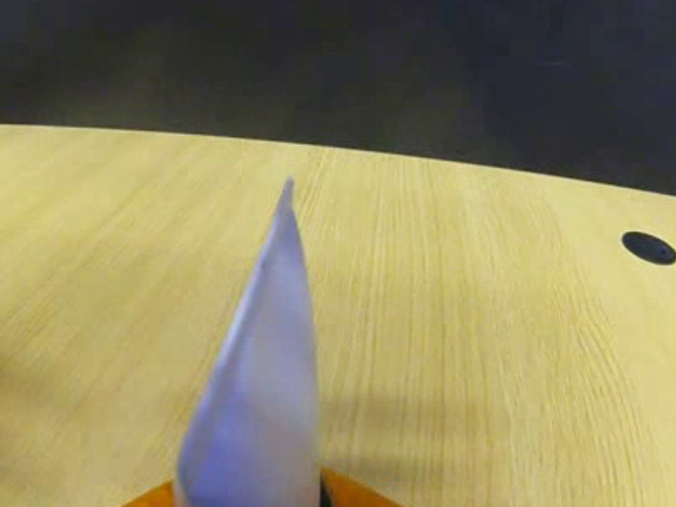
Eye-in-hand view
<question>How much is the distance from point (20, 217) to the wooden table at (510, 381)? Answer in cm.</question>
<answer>38.5 centimetres</answer>
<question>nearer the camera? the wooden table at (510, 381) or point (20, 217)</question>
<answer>the wooden table at (510, 381)</answer>
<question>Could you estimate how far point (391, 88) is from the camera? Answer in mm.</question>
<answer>470 millimetres</answer>
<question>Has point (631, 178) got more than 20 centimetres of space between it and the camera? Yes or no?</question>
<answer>yes</answer>
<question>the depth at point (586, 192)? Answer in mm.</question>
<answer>494 millimetres</answer>
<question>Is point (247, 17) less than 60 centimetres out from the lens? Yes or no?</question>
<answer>yes</answer>
